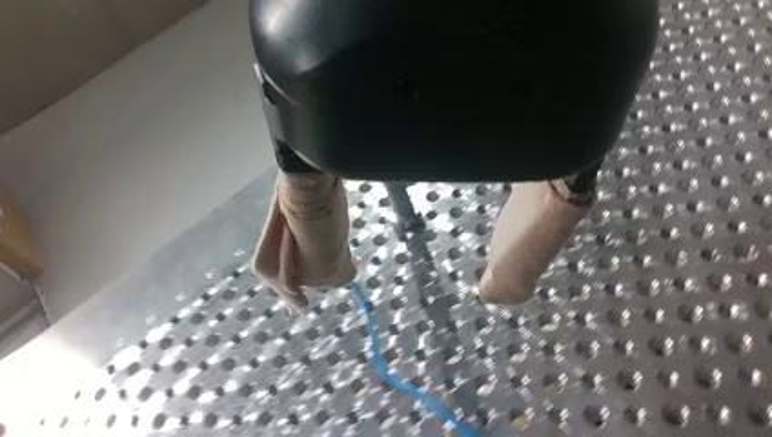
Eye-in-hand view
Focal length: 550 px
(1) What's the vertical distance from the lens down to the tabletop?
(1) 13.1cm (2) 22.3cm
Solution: 2
